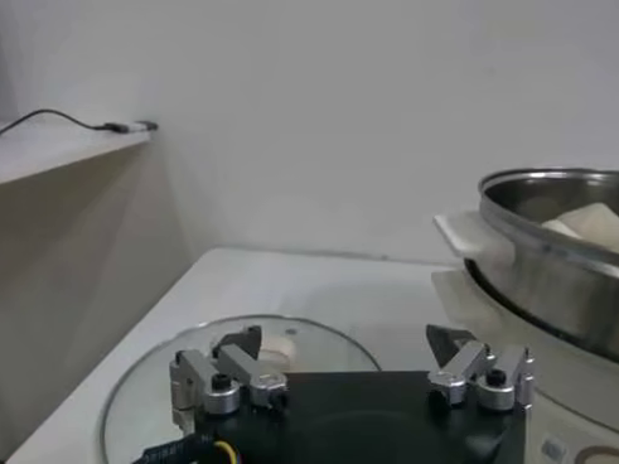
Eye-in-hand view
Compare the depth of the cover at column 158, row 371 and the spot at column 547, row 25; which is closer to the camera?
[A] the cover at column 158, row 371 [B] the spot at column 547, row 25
A
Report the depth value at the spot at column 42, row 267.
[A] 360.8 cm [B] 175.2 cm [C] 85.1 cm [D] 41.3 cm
C
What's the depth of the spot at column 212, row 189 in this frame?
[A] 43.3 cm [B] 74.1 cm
B
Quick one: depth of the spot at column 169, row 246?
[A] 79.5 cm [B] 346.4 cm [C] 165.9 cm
A
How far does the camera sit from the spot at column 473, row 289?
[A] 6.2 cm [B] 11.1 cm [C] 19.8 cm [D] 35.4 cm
D
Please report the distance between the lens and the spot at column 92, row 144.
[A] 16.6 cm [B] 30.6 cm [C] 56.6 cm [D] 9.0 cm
C
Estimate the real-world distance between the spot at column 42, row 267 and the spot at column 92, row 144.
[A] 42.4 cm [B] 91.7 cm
A
